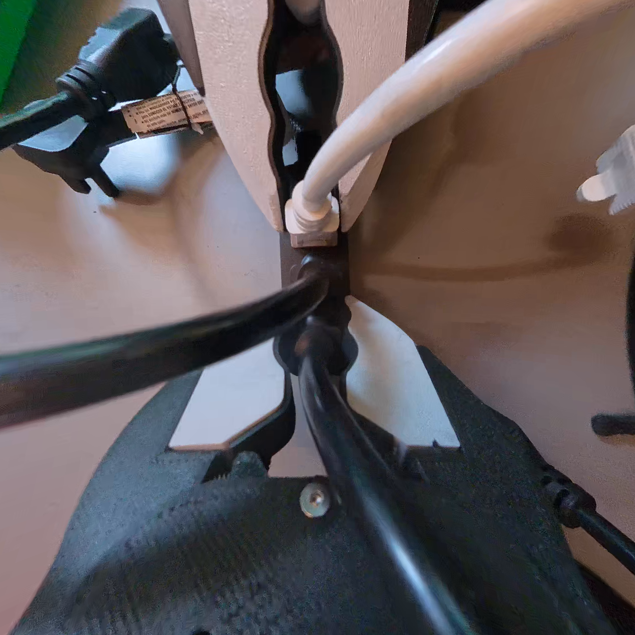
Operator: Range to the surface at (44, 513) in cm? No need to be exact. Say it as you would aloud.
Robot: Eighteen centimetres
Operator: What's the range from the camera to the surface at (572, 284) in cm? No need to be exact. Say it as you would aloud.
Robot: Seventeen centimetres
Operator: Based on this photo, what's the distance between the surface at (572, 284) and the surface at (44, 513) in cm? No need to be exact. Say it as you would aloud.
Robot: Thirty-seven centimetres
Operator: Find out if the surface at (588, 425) is farther than 8 centimetres from the camera
Robot: Yep
Operator: distance from the surface at (588, 425) to the surface at (555, 108) in cm? No need to be exact. Say it as you would aloud.
Robot: Twenty centimetres
Operator: Guess how far the surface at (627, 416) is from the lens. Report lengths in cm. No need to be exact. Say it as you would aloud.
Robot: Seventeen centimetres
